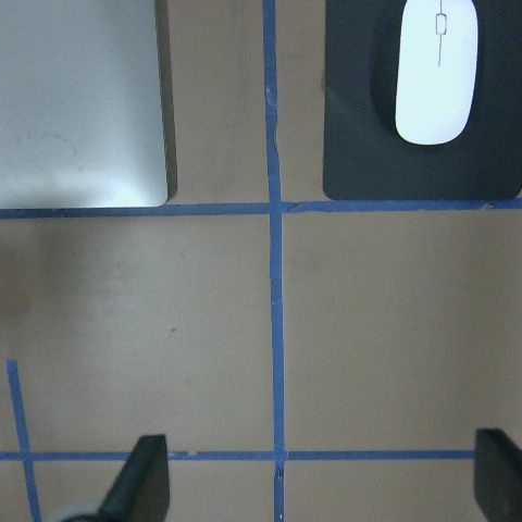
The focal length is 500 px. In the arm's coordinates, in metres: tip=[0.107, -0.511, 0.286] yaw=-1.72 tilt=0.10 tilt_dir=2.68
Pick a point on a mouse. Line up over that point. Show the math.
Mouse: pixel (438, 40)
Spot straight below the gripper: (305, 266)
Gap right in the image ≈ 0.100 m
Gap up in the image ≈ 0.177 m
Image right, in the arm's axes = (cos(yaw), sin(yaw)) = (cos(-1.72), sin(-1.72)) = (-0.149, -0.989)
Image up, in the arm's axes = (-sin(yaw), cos(yaw)) = (0.989, -0.149)
Move = gap right × image right + gap up × image up = 0.100 × (-0.149, -0.989) + 0.177 × (0.989, -0.149) = (0.160, -0.125) m
New position = tip + move = (0.107, -0.511) + (0.160, -0.125) = (0.267, -0.636) m
Distance to move = √(0.160² + (-0.125)²) = 0.203 m
Lined up before the move (within 0.02 m)? 0.203 ≥ 0.02, so no
